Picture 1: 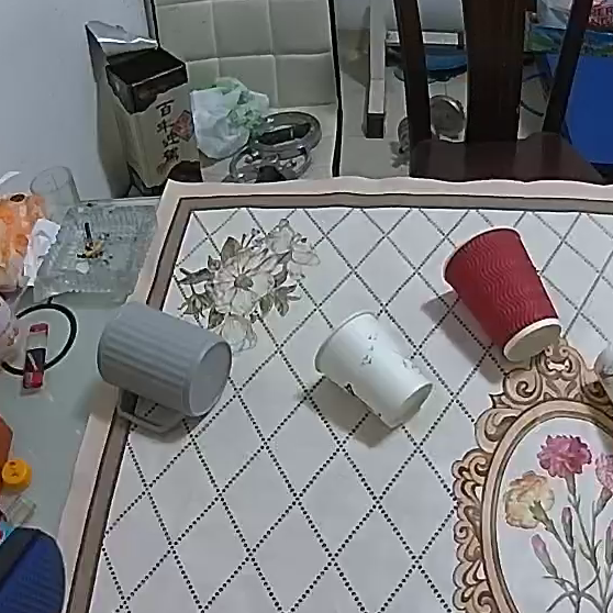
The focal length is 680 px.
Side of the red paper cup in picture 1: right.
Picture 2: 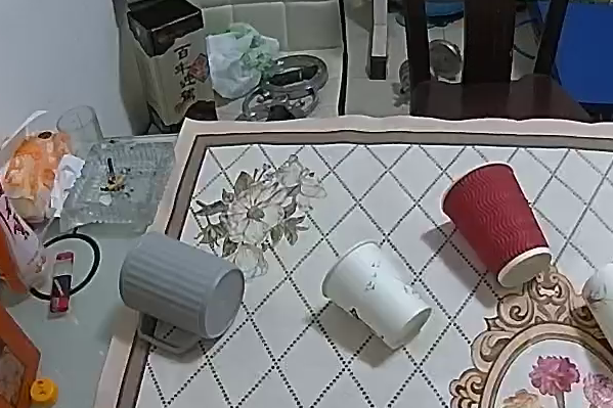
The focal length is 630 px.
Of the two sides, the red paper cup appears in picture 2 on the right.
